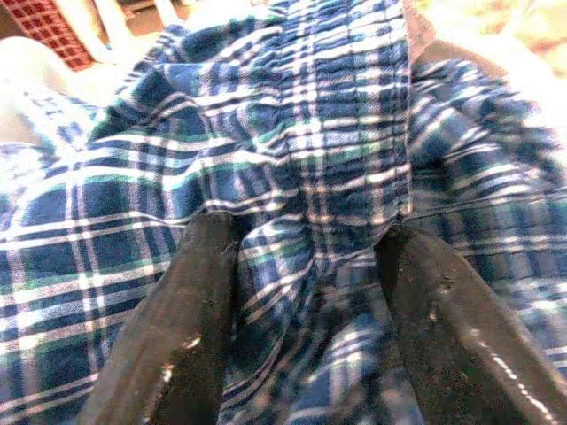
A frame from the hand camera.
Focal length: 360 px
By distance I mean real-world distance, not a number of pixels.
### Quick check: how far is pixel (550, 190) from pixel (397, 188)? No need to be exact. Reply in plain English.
Just about 4 cm.

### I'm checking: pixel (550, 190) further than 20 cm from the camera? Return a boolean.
false

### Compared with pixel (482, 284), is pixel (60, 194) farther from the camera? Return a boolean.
true

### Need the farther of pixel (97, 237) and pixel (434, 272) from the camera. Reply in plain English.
Pixel (97, 237) is further away.

